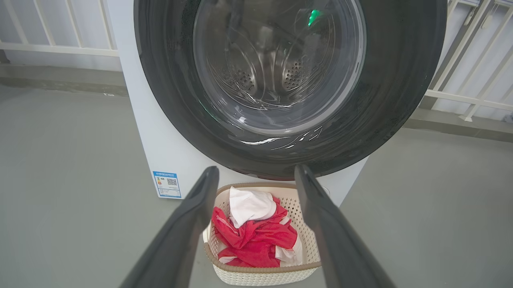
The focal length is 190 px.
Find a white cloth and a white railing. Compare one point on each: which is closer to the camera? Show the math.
White cloth: at (251, 203), depth: about 51.9 cm
White railing: at (91, 50), depth: about 102.0 cm
Compare the depths: 51.9 < 102.0
Closer to the camera: white cloth
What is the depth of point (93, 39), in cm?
100.7
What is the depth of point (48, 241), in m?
0.456
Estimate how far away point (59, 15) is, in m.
0.915
